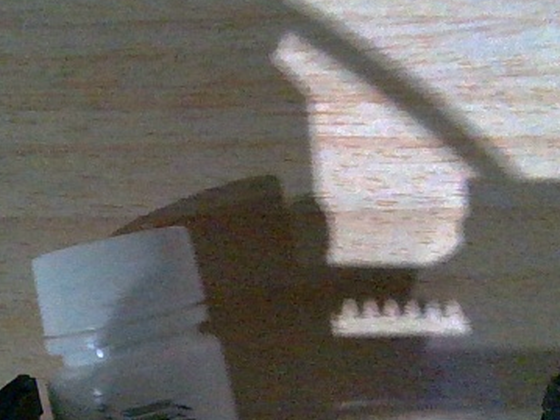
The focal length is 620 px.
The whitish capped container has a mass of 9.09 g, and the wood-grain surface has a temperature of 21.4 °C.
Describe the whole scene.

A whitish bottle-like container with a wide cap lies on a wood-grain surface at the lower left. Dark shadows and bright patches of light cover much of the surface, and dark gripper tips show at the lower left and right edges.

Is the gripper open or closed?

It looks open.

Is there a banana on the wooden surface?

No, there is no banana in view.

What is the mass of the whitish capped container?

The whitish capped container has a mass of 9.09 g.

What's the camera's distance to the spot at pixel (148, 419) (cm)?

8.2

